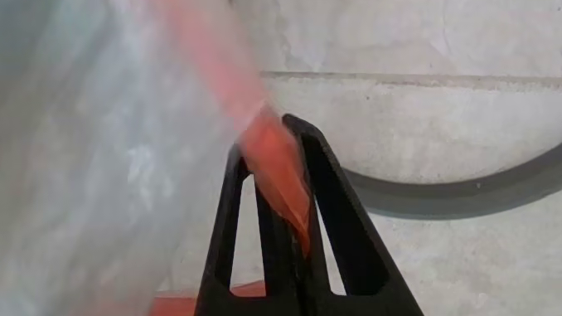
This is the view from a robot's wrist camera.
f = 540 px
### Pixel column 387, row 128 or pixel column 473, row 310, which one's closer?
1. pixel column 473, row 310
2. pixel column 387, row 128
2.

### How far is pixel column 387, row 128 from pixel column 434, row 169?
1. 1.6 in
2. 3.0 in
1.

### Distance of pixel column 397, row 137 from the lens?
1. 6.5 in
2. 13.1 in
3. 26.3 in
2.

